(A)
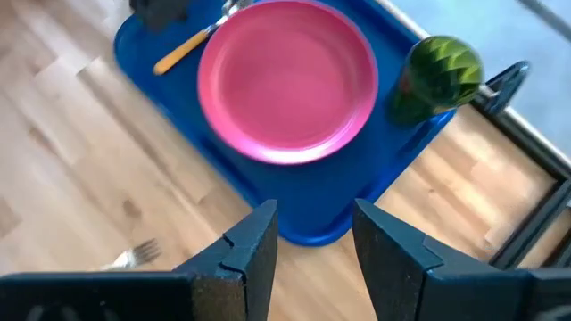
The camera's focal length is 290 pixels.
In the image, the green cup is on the right.
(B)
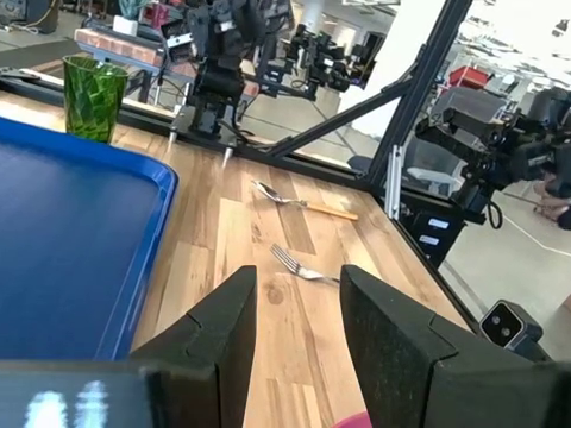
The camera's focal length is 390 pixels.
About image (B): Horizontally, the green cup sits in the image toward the left.
